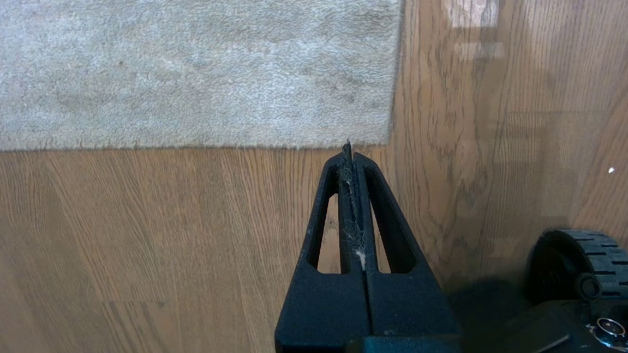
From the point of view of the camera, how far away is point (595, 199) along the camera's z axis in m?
0.50

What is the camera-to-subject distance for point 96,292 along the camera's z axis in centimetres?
62.0

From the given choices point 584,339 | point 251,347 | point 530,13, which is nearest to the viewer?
point 584,339

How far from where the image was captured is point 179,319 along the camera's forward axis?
629 millimetres

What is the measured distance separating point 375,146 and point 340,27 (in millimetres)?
160

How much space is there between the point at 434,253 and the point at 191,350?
0.48 metres

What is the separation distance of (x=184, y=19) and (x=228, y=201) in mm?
250

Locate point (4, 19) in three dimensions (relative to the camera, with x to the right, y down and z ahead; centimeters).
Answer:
(-37.4, -19.0, 43.2)

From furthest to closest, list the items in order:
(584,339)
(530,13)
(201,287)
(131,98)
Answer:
(201,287) > (131,98) > (530,13) > (584,339)

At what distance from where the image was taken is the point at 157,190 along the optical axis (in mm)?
526

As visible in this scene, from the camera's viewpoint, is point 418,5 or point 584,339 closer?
point 584,339

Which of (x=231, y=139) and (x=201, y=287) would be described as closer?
(x=231, y=139)

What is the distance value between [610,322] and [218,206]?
0.49 m

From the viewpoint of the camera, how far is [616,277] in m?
0.41

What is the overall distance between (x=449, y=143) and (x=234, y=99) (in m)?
0.29

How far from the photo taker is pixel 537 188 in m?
0.50

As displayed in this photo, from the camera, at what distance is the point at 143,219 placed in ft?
1.80

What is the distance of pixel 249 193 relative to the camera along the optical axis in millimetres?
520

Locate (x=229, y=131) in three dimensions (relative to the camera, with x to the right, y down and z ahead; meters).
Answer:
(-0.112, -0.060, 0.468)

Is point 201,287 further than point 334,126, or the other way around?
point 201,287

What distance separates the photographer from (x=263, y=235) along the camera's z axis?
550 millimetres

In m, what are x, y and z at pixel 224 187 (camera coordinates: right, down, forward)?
(-0.131, 0.017, 0.517)

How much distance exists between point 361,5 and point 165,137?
30.4 cm
